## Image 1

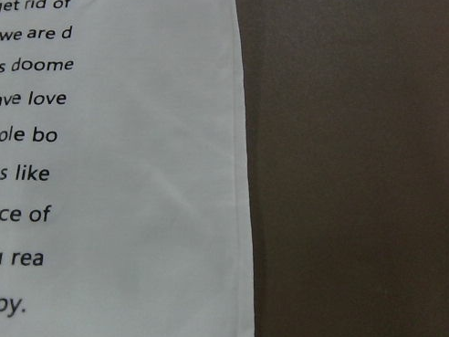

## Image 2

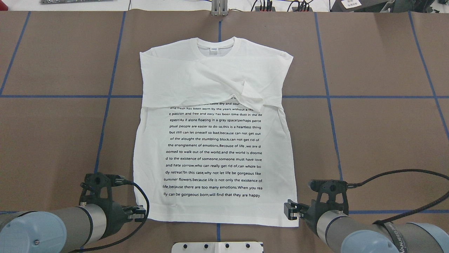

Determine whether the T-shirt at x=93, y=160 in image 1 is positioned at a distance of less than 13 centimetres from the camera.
No.
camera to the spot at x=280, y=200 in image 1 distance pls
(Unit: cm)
21.8
